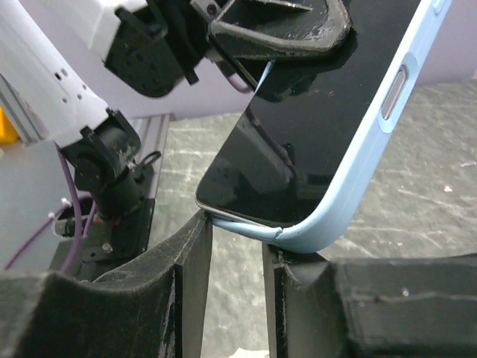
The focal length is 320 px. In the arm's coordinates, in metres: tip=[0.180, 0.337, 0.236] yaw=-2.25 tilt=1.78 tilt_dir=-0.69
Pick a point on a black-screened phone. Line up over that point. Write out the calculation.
Black-screened phone: at (303, 127)
Spot straight below the gripper: (239, 218)
Gap right in the picture: about 0.027 m
Gap up in the picture: about -0.011 m (measured in the arm's xy plane; from this camera angle, the point appears above the landing spot)
Picture right, in the arm's axes = (cos(yaw), sin(yaw)) = (cos(-2.25), sin(-2.25)) = (-0.628, -0.778)
Picture up, in the arm's axes = (-sin(yaw), cos(yaw)) = (0.778, -0.628)
Move = gap right * picture right + gap up * picture up = 0.027 * (-0.628, -0.778) + (-0.011) * (0.778, -0.628) = (-0.026, -0.014) m
Goal = tip + move = (0.180, 0.337) + (-0.026, -0.014) = (0.154, 0.323) m
Distance to move = sqrt((-0.026)^2 + (-0.014)^2) = 0.030 m
Lined up before the move (within 0.02 m)? 0.030 >= 0.02, so no
